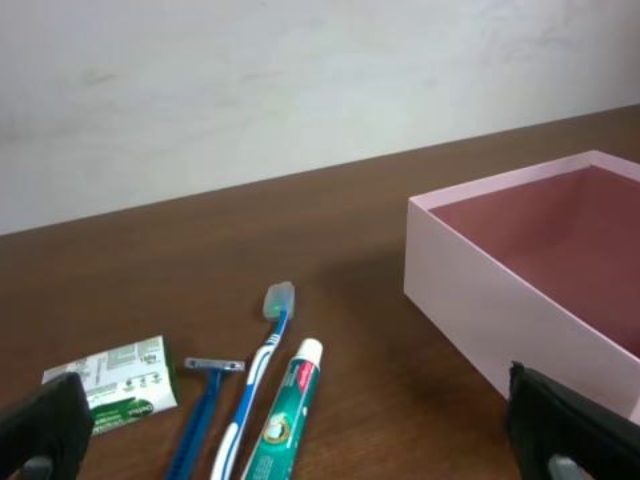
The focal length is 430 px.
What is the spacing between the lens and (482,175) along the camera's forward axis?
0.59 metres

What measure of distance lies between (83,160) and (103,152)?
0.03 metres

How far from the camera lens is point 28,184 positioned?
0.53 metres

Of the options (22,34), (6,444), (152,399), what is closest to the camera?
(6,444)

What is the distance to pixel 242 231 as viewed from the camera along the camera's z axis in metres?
0.51

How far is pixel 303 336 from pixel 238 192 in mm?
307

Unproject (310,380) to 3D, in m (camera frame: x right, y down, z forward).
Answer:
(-0.007, 0.094, 0.289)

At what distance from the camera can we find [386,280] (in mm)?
407

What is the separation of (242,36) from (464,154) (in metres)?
0.36

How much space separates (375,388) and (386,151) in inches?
17.74

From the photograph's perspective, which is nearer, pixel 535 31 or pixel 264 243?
pixel 264 243

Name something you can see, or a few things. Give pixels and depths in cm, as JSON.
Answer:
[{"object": "pale wall", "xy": [140, 92], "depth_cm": 52.3}]

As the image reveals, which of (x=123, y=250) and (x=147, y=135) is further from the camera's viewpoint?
(x=147, y=135)

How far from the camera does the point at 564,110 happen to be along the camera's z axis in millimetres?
756

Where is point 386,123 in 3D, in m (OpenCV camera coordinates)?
(0.098, -0.175, 0.655)

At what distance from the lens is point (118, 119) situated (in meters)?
0.53

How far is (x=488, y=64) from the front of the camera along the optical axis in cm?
66.5

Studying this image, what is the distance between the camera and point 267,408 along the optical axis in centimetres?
29.1
